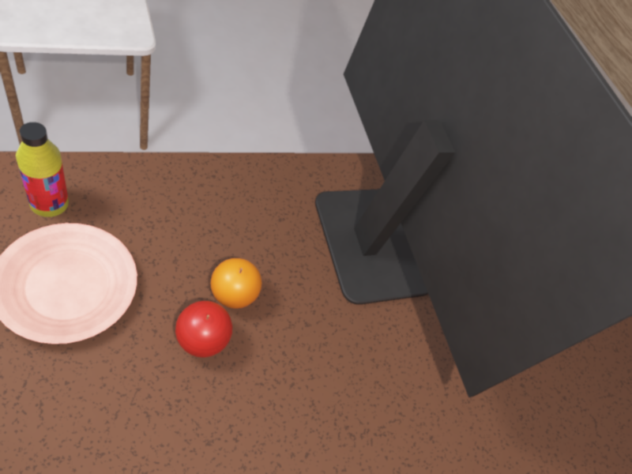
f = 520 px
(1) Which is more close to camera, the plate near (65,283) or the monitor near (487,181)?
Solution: the monitor
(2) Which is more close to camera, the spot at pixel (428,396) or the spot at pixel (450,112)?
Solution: the spot at pixel (450,112)
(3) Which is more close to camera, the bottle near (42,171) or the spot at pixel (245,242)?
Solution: the bottle near (42,171)
